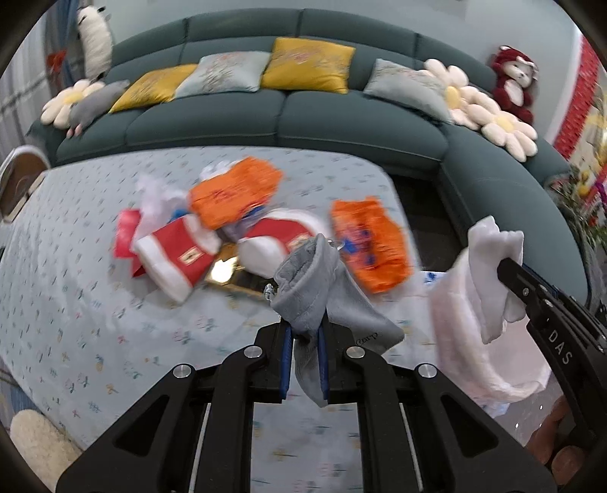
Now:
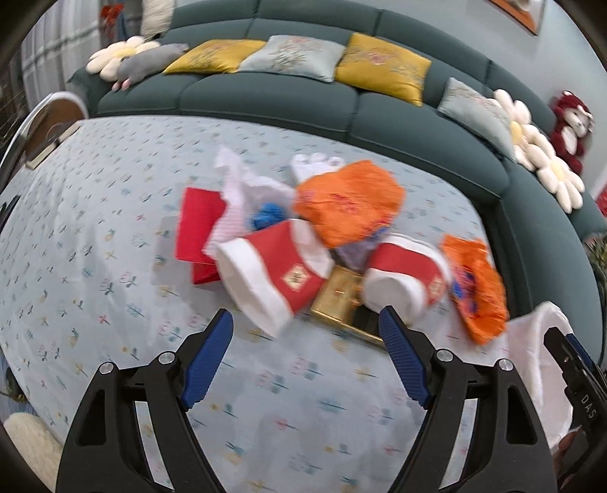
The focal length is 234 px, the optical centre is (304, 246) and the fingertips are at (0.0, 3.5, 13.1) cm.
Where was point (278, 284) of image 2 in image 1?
[176, 263]
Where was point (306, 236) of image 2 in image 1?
[195, 225]
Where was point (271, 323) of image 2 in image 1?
[174, 292]
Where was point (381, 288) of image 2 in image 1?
[247, 253]
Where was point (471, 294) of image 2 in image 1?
[367, 248]
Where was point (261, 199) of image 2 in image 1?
[175, 207]
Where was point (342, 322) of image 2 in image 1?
[227, 284]
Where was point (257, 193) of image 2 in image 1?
[172, 203]
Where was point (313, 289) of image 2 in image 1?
[206, 263]
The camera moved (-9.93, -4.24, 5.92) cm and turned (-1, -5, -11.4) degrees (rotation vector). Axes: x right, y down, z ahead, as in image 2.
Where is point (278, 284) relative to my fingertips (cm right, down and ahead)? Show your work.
In image 1: (176, 263)
Lens distortion: too large to triangulate
Depth ≈ 17.5 cm
Right of the camera = (x - centre x) · depth / focal length = (278 - 304) · 17.5 / 234 = -1.9 cm
Down from the camera = (y - centre y) · depth / focal length = (284 - 246) · 17.5 / 234 = 2.8 cm
Offset = (right, down, depth) - fingertips = (-1.9, 2.8, 17.5) - (0.0, 3.5, 13.1) = (-1.9, -0.7, 4.4) cm
Between the fingers? no
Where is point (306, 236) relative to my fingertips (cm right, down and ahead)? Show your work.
In image 1: (195, 225)
Lens distortion: too large to triangulate
Depth ≈ 20.8 cm
Right of the camera = (x - centre x) · depth / focal length = (306 - 304) · 20.8 / 234 = 0.2 cm
Down from the camera = (y - centre y) · depth / focal length = (236 - 246) · 20.8 / 234 = -0.9 cm
Offset = (right, down, depth) - fingertips = (0.2, -0.9, 20.8) - (0.0, 3.5, 13.1) = (0.2, -4.4, 7.7) cm
Between the fingers? no
